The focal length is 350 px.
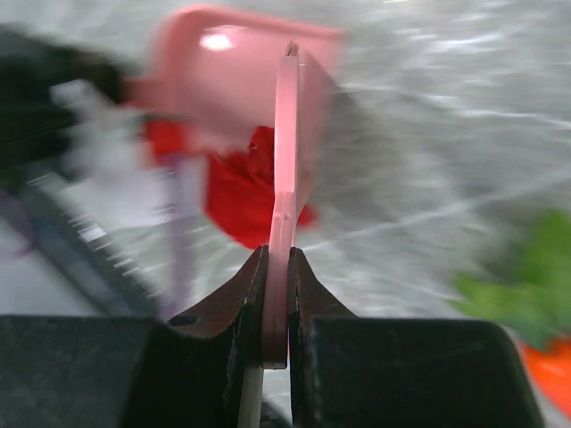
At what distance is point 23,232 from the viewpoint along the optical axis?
0.457m

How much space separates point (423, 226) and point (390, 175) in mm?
47

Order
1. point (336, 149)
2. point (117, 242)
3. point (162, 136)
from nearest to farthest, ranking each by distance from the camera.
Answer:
point (162, 136)
point (336, 149)
point (117, 242)

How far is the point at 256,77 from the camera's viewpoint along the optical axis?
27.1 cm

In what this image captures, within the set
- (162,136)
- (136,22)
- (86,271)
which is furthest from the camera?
(86,271)

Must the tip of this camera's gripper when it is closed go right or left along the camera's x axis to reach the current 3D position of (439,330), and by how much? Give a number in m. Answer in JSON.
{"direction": "right", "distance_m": 0.019}

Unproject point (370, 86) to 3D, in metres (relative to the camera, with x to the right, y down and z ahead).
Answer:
(0.055, -0.087, 0.244)

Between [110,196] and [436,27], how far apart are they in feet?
1.130

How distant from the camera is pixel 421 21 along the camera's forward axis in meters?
0.219

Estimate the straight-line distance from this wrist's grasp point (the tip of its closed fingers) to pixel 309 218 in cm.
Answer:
15.2

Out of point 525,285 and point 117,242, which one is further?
point 117,242

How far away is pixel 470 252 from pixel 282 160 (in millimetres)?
183

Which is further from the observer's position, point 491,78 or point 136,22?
point 136,22

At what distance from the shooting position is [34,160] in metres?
0.190

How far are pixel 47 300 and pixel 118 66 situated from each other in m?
0.457

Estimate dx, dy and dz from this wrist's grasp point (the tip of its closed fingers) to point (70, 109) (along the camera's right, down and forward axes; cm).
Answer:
(-11.3, -7.3, 3.6)

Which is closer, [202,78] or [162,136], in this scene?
[162,136]

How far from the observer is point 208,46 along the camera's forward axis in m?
0.275

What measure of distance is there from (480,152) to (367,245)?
110 millimetres

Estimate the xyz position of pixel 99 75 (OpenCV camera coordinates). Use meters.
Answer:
(-0.101, -0.072, 0.182)

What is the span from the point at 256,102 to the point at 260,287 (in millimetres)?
211

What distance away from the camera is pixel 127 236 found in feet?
1.290

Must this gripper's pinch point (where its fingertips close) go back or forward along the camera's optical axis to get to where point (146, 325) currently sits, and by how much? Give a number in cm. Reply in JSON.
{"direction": "back", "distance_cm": 11.7}

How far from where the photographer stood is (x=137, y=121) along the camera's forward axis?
17.2 centimetres

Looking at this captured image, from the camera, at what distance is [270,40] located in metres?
0.257

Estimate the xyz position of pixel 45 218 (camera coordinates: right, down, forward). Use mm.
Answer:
(-307, 9, 431)

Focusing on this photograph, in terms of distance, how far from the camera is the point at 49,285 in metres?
0.484
